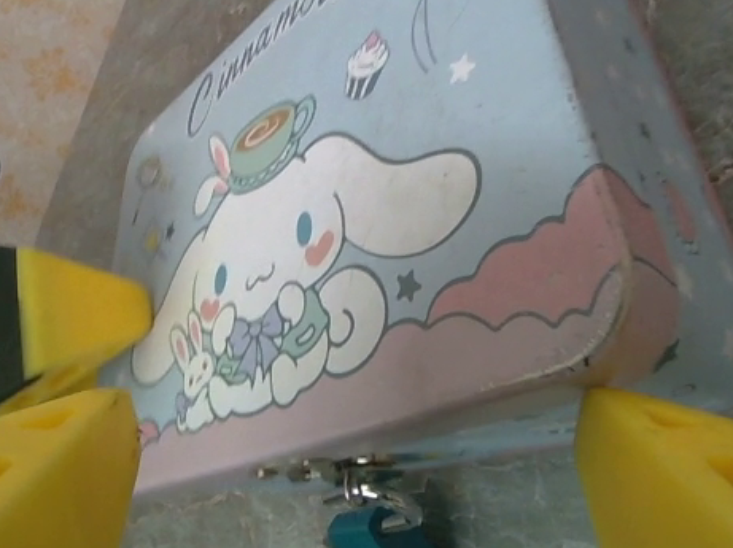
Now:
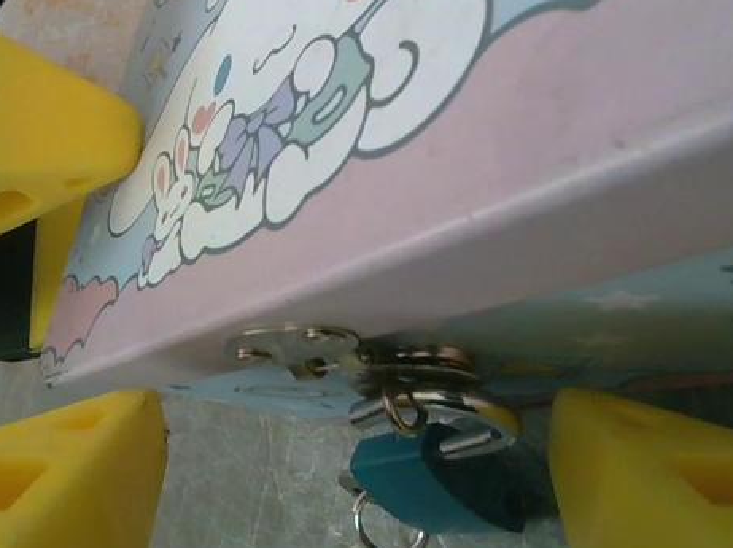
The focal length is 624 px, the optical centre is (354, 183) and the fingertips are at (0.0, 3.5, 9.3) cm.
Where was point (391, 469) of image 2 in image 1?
[352, 536]
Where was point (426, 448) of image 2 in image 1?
[372, 524]
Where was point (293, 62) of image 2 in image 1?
[276, 293]
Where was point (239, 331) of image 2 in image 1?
[262, 465]
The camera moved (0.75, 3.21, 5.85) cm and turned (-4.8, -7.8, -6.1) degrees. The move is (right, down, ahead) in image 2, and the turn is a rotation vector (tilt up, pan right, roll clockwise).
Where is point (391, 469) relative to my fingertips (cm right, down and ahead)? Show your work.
In image 1: (352, 536)
Lens distortion: too large to triangulate
Estimated depth ≈ 9.9 cm
Right of the camera = (x − centre x) × depth ÷ focal length = (391 − 354) × 9.9 ÷ 624 = 0.6 cm
Down from the camera = (y − centre y) × depth ÷ focal length = (469 − 183) × 9.9 ÷ 624 = 4.5 cm
From the fingertips = (right, down, depth) − fingertips = (0.6, 4.5, 9.9) − (0.0, 3.5, 9.3) = (0.6, 1.0, 0.6) cm
Between the fingers? maybe
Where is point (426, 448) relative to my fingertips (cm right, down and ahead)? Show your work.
In image 1: (372, 524)
Lens distortion: too large to triangulate
Estimated depth ≈ 9.7 cm
Right of the camera = (x − centre x) × depth ÷ focal length = (426 − 354) × 9.7 ÷ 624 = 1.1 cm
Down from the camera = (y − centre y) × depth ÷ focal length = (448 − 183) × 9.7 ÷ 624 = 4.1 cm
From the fingertips = (right, down, depth) − fingertips = (1.1, 4.1, 9.7) − (0.0, 3.5, 9.3) = (1.1, 0.6, 0.4) cm
Between the fingers? yes
